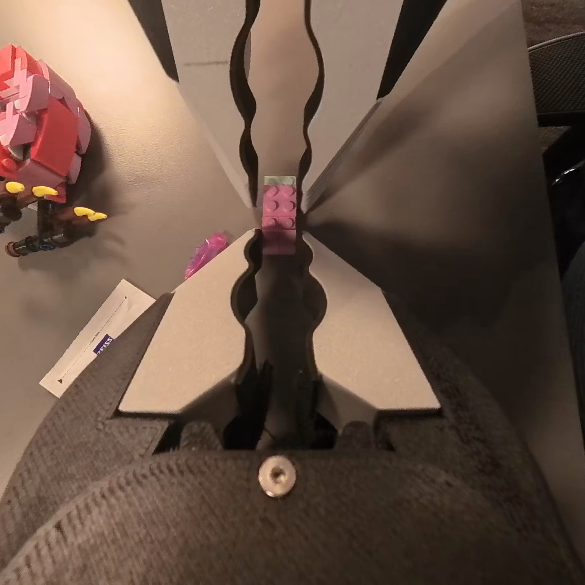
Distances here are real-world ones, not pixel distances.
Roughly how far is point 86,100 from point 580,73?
38.5 cm

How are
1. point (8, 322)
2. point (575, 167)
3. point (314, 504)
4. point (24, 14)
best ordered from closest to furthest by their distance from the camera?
point (314, 504) < point (8, 322) < point (24, 14) < point (575, 167)

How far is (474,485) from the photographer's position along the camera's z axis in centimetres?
5.7

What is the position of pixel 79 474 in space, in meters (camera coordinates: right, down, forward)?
(-0.037, 0.031, 0.055)

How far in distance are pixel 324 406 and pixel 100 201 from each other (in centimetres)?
15.1

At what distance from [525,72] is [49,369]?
30.1 cm

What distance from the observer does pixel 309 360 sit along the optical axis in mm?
83

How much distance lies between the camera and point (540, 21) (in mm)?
1071

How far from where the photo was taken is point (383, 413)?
0.067m

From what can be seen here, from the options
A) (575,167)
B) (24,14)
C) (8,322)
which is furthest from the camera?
(575,167)

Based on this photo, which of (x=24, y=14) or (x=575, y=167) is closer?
(x=24, y=14)

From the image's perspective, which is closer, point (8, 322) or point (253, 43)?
point (8, 322)

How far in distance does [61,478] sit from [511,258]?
18.7 centimetres

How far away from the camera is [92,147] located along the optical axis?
0.515 ft

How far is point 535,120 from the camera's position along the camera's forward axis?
0.172 meters

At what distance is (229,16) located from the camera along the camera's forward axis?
81 mm

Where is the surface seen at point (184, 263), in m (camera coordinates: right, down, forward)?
(-0.054, -0.015, 0.148)

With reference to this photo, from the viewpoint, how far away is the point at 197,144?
6.31 inches

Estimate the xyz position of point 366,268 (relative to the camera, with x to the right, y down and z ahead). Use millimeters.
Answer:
(36, -13, 152)

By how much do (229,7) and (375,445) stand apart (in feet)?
0.384

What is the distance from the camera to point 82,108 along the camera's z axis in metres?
0.152

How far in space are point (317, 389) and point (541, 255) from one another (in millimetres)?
150

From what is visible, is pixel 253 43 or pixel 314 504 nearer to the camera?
pixel 314 504
